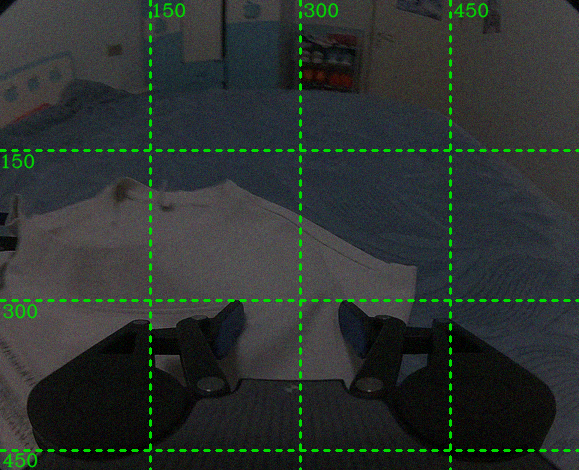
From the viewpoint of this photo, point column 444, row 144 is 454 mm away.
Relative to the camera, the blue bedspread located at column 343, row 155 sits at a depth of 387 mm.
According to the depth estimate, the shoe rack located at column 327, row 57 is 1704 mm from the camera.
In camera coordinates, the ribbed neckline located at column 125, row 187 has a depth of 281 mm.
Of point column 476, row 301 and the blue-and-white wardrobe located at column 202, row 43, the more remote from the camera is the blue-and-white wardrobe located at column 202, row 43.
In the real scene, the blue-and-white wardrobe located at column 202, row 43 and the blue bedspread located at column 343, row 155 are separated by 1783 mm, point to point.
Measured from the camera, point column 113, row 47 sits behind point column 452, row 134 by 678 mm.
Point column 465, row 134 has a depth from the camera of 535 mm.
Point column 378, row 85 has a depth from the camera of 1873 mm.
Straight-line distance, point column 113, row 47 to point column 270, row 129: 1794 mm.
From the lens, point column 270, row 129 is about 485 mm away.
